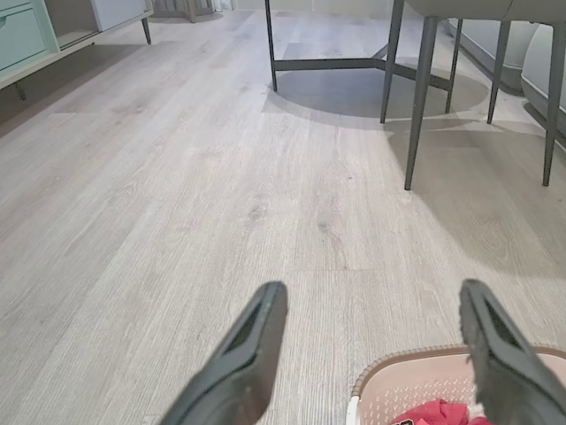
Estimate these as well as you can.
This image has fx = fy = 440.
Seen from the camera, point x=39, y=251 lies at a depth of 40.0 inches.
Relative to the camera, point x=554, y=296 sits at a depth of 28.5 inches.
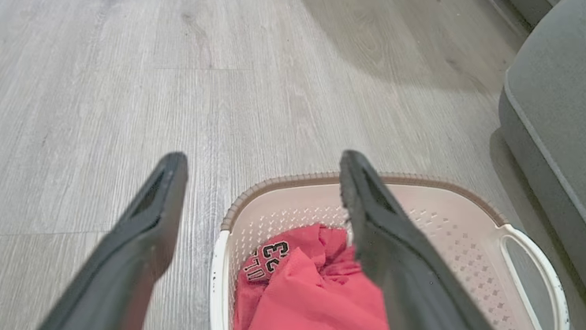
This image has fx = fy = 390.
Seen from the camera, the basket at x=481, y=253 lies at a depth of 16.9 inches.
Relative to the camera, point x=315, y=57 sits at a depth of 29.3 inches.
